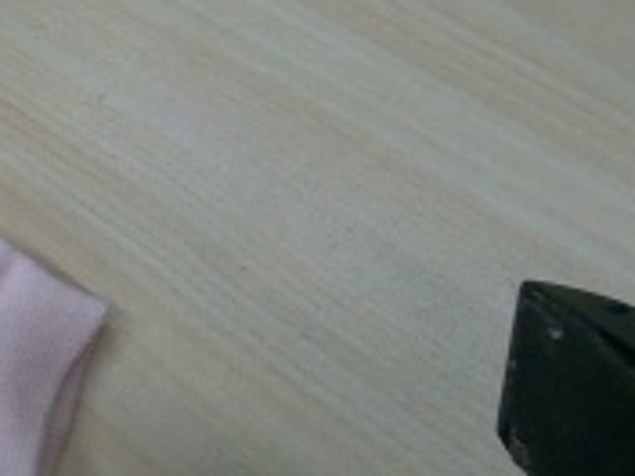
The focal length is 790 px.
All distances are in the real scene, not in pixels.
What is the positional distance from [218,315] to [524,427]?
0.074 metres

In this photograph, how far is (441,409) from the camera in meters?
0.152

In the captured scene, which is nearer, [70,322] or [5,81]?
[70,322]

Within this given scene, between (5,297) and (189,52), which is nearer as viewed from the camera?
(5,297)

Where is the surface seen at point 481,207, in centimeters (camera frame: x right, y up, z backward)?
(3.2, 0.6, -17.1)

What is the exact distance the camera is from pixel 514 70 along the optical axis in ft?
0.609

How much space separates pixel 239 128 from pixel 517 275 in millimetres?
65

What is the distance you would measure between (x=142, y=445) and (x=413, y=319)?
0.058 m

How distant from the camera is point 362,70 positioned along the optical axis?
185 millimetres

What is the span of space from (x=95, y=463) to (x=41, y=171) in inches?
2.65

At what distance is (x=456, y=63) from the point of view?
0.186 meters

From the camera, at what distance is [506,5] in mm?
194

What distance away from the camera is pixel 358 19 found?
0.625 ft

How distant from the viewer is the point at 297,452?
0.481 feet

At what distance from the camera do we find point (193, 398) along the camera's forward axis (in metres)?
0.150

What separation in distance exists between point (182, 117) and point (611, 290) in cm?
9.4

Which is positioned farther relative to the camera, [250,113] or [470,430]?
[250,113]

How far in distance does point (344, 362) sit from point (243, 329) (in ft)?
0.067

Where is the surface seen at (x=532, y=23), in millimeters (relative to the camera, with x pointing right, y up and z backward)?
(46, 48, -191)

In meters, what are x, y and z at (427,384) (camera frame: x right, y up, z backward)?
(0.020, -0.028, -0.154)

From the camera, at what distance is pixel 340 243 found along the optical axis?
16.5 centimetres
